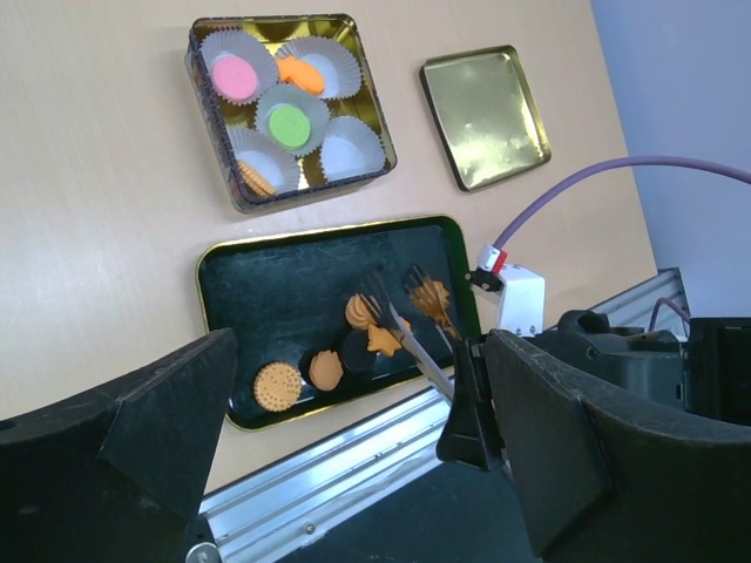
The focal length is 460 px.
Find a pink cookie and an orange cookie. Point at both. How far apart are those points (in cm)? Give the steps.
Pink cookie: at (232, 75), depth: about 44.9 cm
Orange cookie: at (277, 387), depth: about 45.3 cm
Difference across the image: about 31.1 cm
Depth difference = 45.3 - 44.9 = 0.4 cm
Total distance = sqrt(difference across the image^2 + depth difference^2) = sqrt(31.1^2 + 0.4^2) = 31.1 cm
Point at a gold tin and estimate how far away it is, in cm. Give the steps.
Pixel: (478, 94)
Edge pixels: (464, 53), (507, 176)
Apparent span = sqrt((507 - 464)^2 + (176 - 53)^2) = 130 px
Actual span: about 17.3 cm
Distance from the camera = focal length * actual span / apparent span = 460 * 17.3 / 130 = 61.2 cm
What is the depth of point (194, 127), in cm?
44.5
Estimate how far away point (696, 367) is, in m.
0.251
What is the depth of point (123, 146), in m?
0.415
